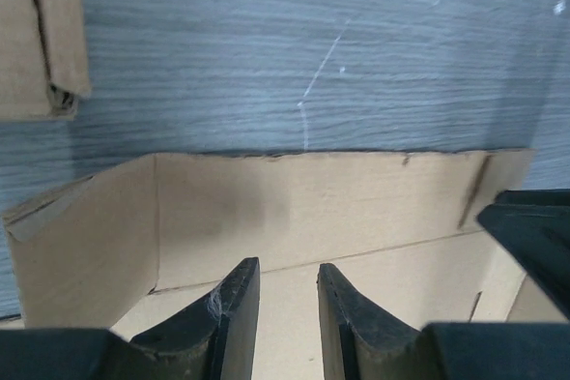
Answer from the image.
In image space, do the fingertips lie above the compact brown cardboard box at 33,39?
no
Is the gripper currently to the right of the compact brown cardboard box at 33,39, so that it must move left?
yes
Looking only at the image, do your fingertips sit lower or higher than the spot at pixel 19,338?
higher
